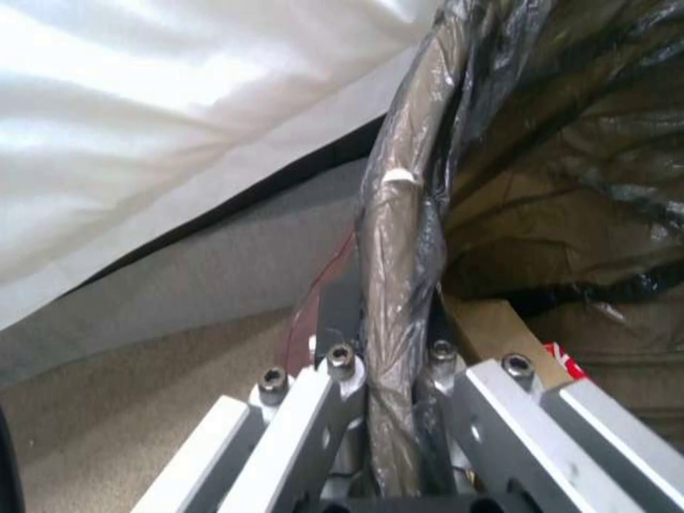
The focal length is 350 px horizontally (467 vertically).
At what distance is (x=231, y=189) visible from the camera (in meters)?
0.350

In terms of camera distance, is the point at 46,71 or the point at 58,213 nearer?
the point at 46,71

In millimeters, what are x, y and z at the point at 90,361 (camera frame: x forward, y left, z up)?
(542, 394, -122)

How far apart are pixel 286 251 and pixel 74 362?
0.374 meters

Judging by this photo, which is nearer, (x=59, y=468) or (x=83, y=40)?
(x=83, y=40)

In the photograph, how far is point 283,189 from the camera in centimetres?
44.4

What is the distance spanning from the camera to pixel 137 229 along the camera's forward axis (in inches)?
13.00

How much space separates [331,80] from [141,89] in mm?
157

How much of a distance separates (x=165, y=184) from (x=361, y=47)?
20.0 centimetres

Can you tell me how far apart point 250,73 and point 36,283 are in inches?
9.68

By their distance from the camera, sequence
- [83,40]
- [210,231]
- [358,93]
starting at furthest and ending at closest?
1. [210,231]
2. [358,93]
3. [83,40]

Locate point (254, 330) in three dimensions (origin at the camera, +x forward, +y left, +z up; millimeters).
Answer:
(551, 138, -86)

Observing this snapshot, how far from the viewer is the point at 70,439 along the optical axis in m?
0.487

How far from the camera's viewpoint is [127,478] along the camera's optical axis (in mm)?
460

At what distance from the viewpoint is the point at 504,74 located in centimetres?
13.1

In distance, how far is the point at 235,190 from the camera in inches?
13.88

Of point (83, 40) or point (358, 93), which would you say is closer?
point (83, 40)

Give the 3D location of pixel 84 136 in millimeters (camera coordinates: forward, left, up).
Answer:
(256, 191, 68)

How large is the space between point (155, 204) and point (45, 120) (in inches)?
3.74

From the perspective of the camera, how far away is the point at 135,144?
0.275m

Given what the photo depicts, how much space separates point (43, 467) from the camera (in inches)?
18.63

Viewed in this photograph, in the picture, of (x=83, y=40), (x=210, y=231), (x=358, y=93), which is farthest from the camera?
(x=210, y=231)

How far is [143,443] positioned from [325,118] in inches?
16.43
